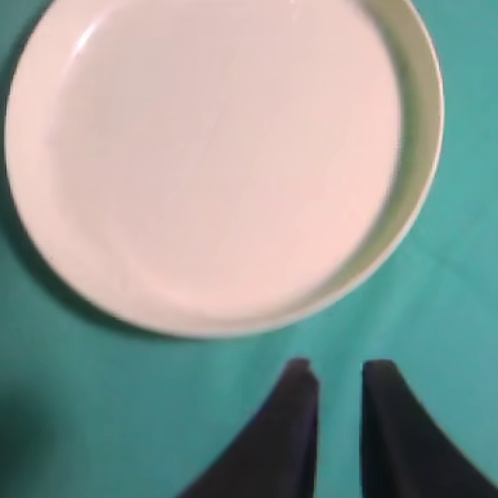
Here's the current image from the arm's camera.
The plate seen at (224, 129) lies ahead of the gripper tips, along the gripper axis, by 19.7cm.
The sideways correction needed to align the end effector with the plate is 5.0cm to the left.
